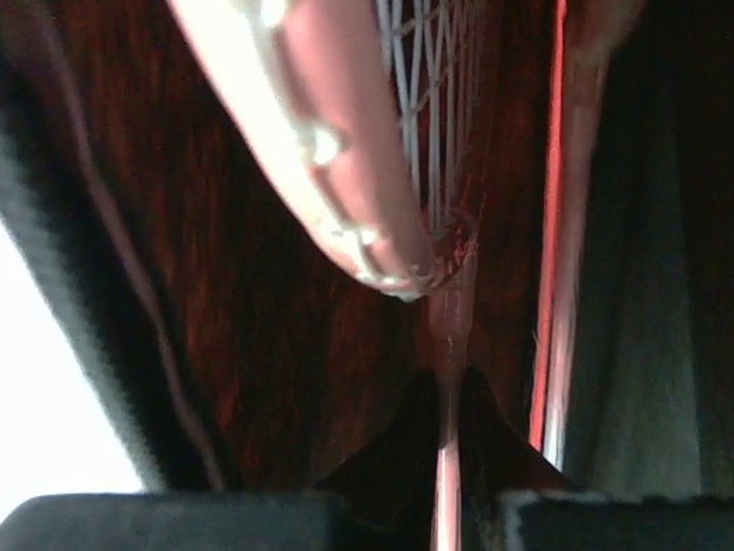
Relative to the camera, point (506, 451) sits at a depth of 88 mm.
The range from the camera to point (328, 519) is 34 mm.
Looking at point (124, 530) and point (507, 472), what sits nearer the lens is point (124, 530).
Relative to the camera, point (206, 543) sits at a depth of 33 mm.
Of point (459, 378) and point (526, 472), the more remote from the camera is point (459, 378).
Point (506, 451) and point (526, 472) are 8 mm apart.
